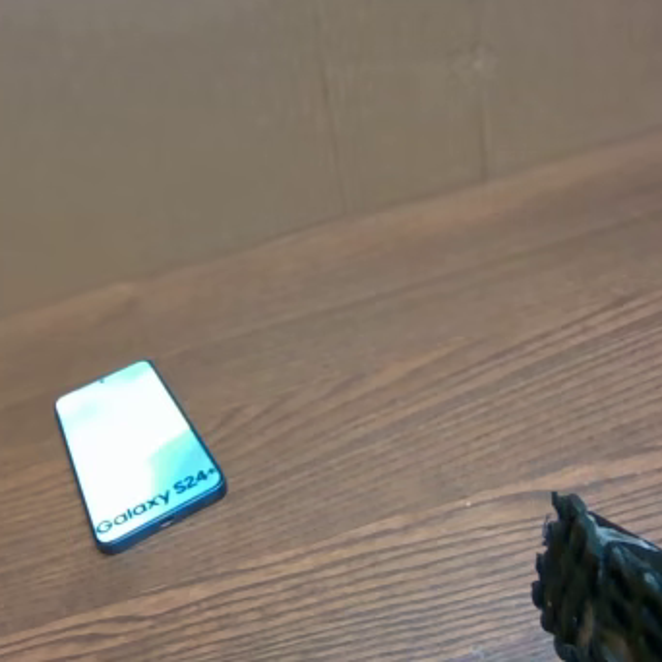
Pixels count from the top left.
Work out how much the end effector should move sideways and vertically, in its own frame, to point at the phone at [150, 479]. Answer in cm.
Shift 5.8cm to the left and 16.7cm down.
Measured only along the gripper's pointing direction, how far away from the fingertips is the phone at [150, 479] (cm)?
20.7cm or so.
